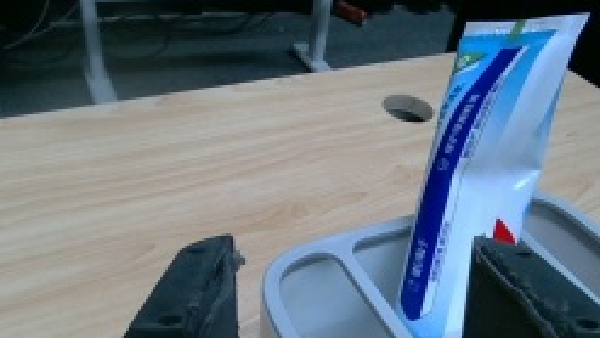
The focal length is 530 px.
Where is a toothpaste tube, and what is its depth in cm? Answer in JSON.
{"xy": [513, 54], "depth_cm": 18.0}
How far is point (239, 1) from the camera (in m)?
1.992
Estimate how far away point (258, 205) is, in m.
0.379
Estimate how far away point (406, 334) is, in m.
0.174
